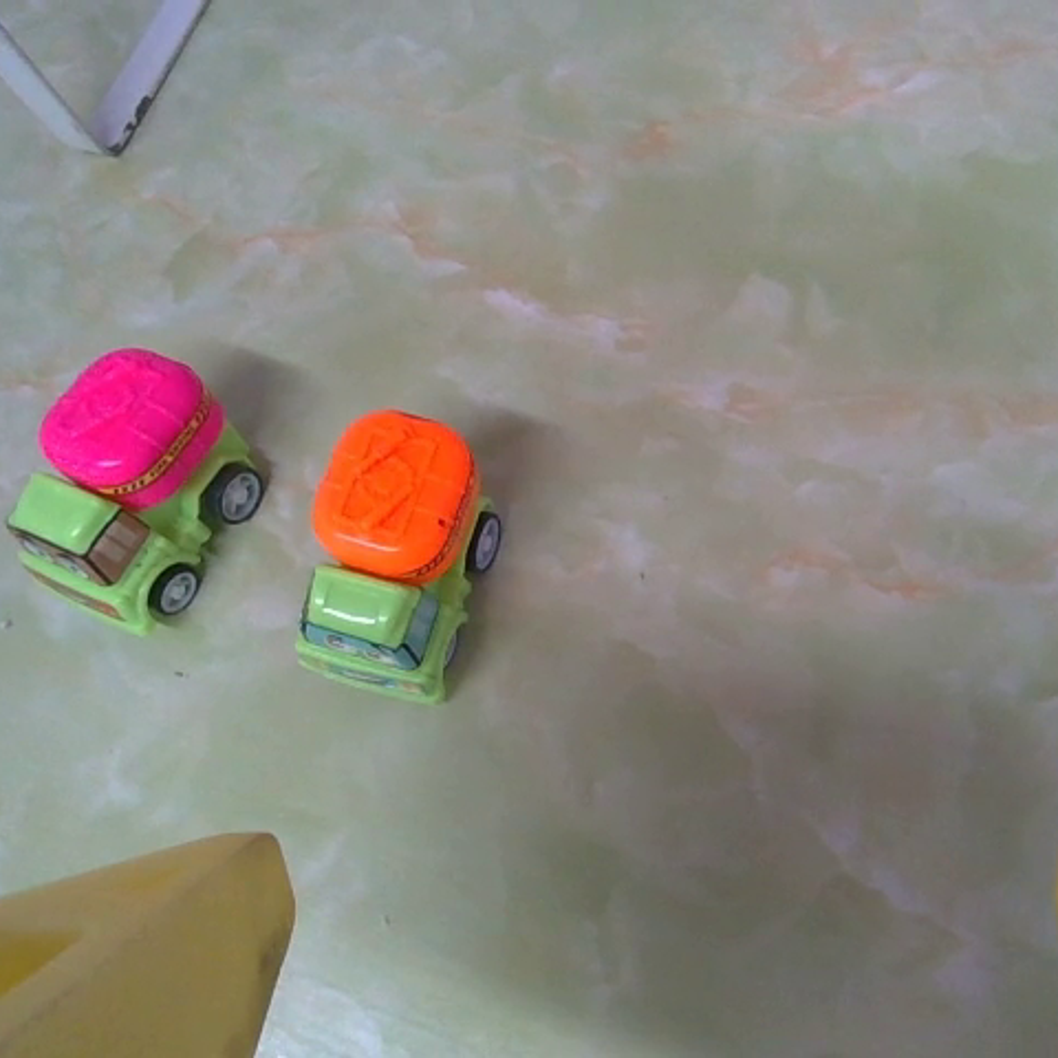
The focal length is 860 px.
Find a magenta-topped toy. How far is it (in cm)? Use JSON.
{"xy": [128, 472], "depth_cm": 16.0}
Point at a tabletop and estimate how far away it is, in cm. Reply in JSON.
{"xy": [871, 441], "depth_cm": 18.5}
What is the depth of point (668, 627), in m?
0.17
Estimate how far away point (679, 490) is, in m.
0.18
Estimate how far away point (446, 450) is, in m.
0.15
